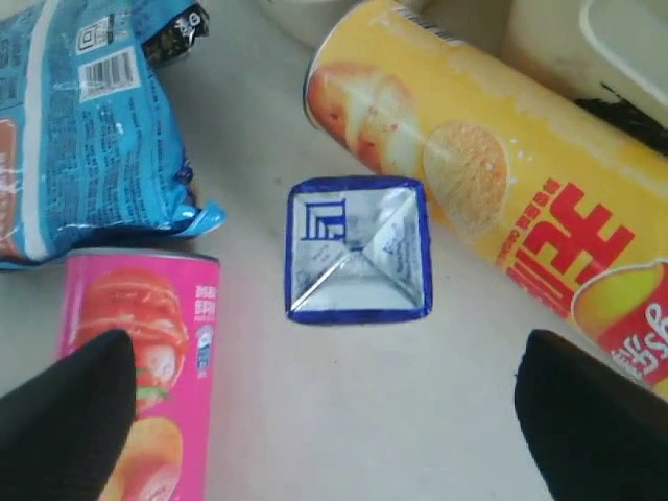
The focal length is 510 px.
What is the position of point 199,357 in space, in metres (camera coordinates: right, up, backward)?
(-0.057, -0.056, -0.224)

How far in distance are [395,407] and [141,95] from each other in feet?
0.610

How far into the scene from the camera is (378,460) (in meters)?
0.243

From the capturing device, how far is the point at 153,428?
0.675 ft

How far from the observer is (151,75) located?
0.230 m

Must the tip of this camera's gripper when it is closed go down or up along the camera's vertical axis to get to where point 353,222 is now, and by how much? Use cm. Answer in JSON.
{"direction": "up", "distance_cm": 3.4}

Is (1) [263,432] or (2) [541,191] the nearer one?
(2) [541,191]

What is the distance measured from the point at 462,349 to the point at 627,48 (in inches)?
5.85

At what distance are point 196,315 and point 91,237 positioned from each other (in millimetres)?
60

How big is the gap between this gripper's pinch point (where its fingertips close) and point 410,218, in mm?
59

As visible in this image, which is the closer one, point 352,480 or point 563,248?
point 563,248

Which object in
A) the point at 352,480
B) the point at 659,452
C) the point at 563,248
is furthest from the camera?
the point at 352,480

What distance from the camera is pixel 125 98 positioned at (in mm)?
233

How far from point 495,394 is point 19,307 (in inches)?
9.95

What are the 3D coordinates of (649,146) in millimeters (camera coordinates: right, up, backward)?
(113, 29, -186)

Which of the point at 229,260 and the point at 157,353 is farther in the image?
the point at 229,260

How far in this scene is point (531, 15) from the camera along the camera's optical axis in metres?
0.193

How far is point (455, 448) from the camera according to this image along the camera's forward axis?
0.240m

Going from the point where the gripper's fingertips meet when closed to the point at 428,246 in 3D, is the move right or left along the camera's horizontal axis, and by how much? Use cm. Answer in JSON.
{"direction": "right", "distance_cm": 3.0}

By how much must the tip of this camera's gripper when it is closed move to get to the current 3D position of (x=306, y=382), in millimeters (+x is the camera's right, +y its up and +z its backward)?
(-12, -45, -136)

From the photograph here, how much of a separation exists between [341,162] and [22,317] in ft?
0.632

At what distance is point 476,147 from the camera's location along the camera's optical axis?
0.179m

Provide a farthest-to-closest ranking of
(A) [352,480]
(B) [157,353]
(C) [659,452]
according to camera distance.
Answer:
(A) [352,480], (B) [157,353], (C) [659,452]

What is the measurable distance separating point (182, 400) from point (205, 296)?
1.72 inches

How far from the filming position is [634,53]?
0.511 feet

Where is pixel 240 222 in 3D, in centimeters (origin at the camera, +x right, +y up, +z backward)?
(-5.0, 0.3, -27.8)

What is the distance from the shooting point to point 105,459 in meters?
0.100
